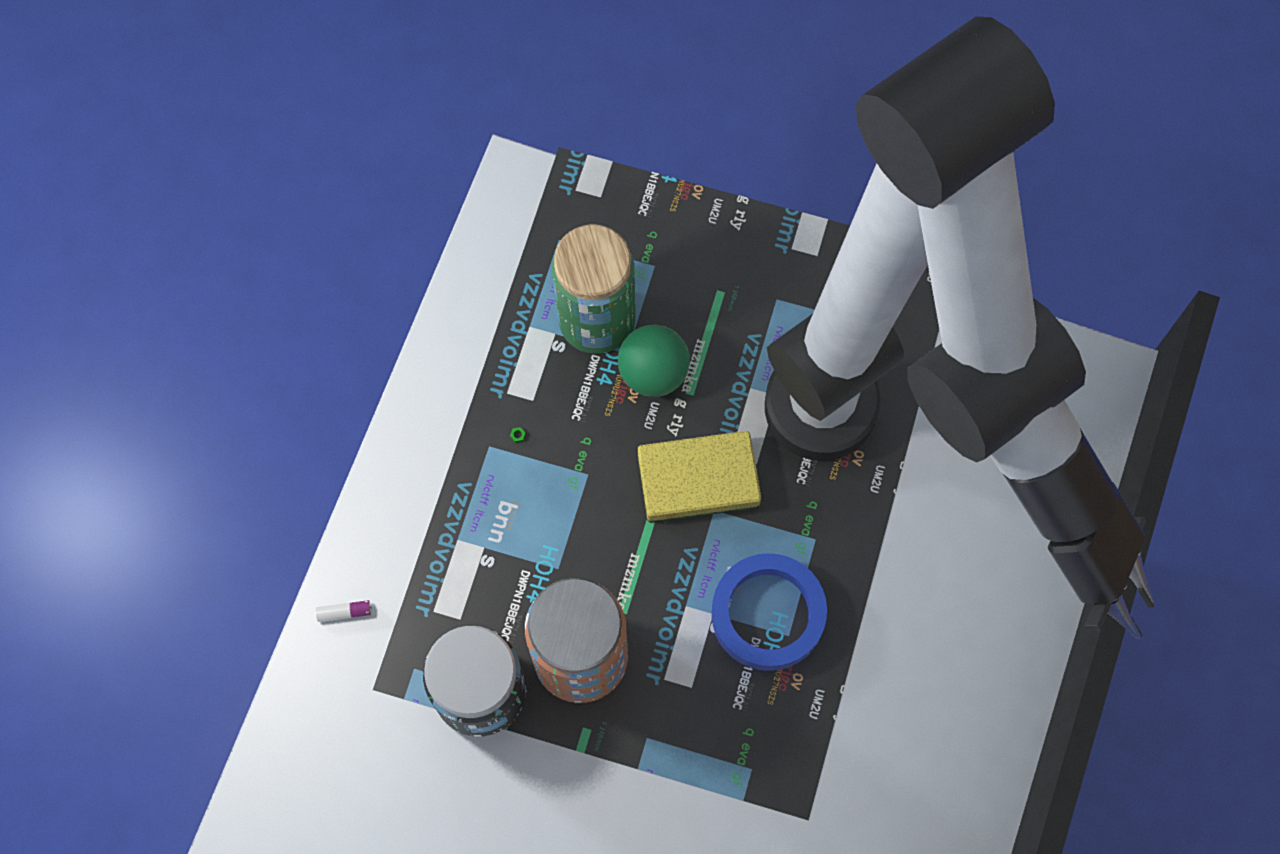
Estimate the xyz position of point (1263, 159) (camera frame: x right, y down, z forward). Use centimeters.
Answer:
(90.5, -38.8, 271.9)

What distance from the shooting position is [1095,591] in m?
1.358

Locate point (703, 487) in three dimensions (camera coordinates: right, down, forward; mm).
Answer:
(60, 57, 1761)

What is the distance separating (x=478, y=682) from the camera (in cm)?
162.7

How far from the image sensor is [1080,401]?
1814mm

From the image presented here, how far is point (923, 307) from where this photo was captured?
184.4 cm

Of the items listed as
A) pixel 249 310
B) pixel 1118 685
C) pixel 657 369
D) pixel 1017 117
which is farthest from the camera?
pixel 249 310

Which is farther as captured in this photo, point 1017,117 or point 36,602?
point 36,602

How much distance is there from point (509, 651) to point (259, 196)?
1.273 metres

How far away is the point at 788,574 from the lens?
174.0 cm

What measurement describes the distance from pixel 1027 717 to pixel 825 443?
0.313 meters

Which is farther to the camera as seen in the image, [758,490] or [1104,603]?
[758,490]

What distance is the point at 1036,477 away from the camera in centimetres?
131.0

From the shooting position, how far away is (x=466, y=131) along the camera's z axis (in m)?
2.739

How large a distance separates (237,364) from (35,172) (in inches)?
16.99

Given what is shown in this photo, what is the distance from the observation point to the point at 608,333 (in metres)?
1.778

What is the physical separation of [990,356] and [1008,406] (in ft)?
0.124
